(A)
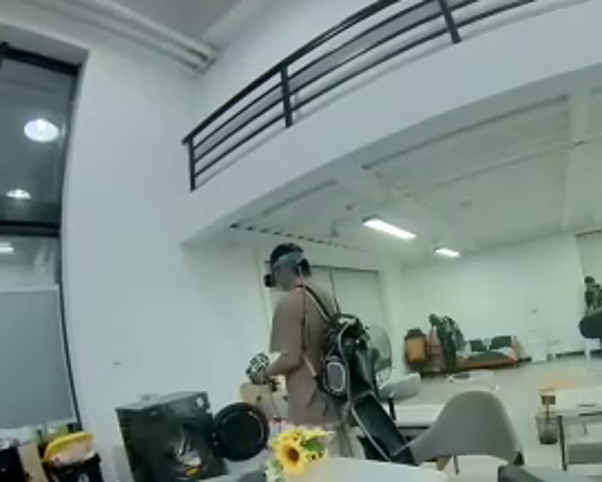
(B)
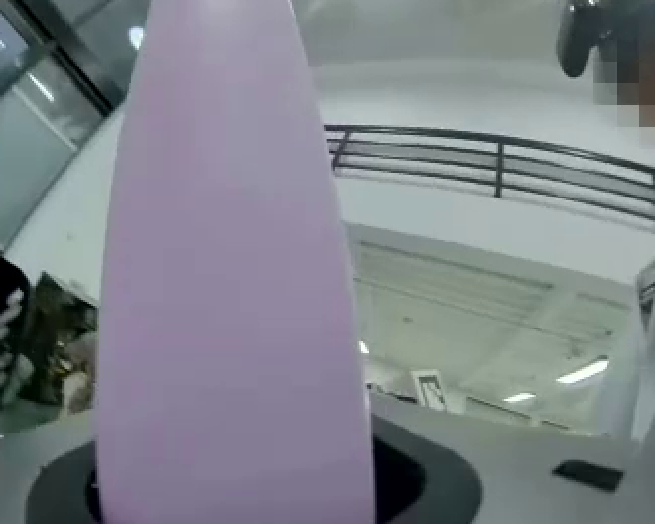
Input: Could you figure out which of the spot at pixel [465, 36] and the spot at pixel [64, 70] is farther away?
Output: The spot at pixel [465, 36].
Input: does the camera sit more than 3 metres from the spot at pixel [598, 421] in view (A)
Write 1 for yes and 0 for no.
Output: 0
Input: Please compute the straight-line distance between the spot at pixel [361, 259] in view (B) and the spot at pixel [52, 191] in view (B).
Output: 3.23 metres.
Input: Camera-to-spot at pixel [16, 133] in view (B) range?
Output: 1.56 metres.
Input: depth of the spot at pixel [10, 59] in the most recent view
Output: 1.27 metres.
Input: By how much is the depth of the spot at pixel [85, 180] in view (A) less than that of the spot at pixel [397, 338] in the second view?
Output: 2.11 metres.
